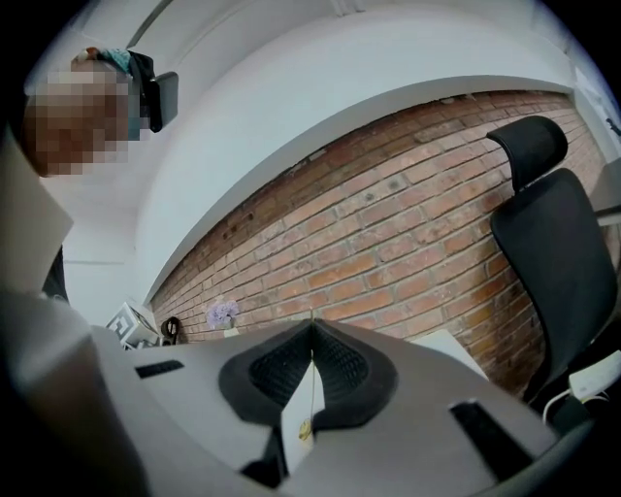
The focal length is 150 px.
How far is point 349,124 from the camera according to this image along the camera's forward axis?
38.7 centimetres

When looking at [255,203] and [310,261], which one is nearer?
[310,261]

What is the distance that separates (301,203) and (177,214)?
31.48 inches

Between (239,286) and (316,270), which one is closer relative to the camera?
(316,270)

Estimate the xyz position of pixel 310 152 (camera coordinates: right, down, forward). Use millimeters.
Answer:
(-8, -338, 466)

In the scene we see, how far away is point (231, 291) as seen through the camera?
2.141 ft

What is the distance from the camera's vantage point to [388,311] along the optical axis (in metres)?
0.39

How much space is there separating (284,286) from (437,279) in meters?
0.50

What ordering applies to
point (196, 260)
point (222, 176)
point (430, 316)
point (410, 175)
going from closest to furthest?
1. point (430, 316)
2. point (410, 175)
3. point (222, 176)
4. point (196, 260)

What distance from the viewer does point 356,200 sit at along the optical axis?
1.471 feet

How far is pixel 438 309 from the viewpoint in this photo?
1.095 ft

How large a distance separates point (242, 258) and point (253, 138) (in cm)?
50.5

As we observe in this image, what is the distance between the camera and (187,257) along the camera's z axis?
33.90 inches

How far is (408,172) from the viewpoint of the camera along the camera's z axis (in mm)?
387

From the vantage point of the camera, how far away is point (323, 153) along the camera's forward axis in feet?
1.64

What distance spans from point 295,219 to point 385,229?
0.31 metres

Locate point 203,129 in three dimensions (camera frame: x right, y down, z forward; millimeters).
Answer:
(-635, -693, 595)
